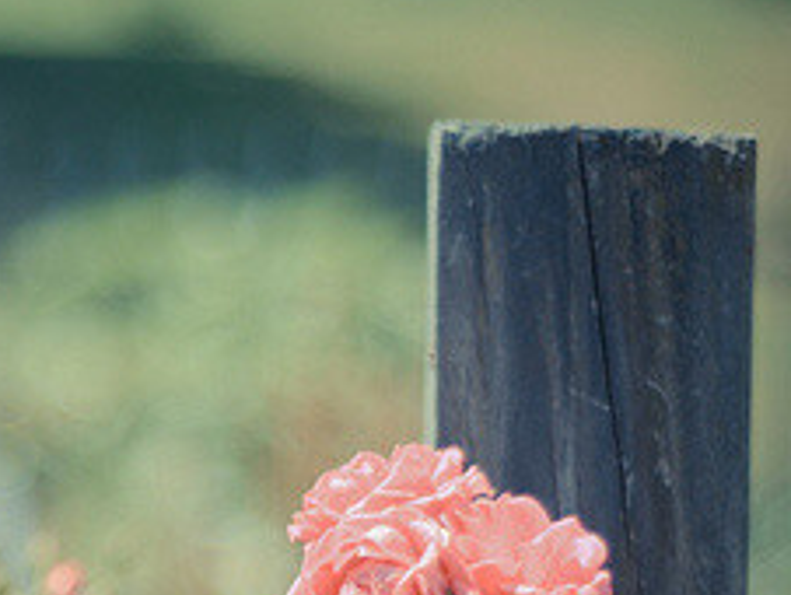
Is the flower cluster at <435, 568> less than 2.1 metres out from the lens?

yes

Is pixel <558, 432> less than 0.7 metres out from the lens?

no

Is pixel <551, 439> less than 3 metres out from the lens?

yes

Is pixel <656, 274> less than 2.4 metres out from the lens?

yes

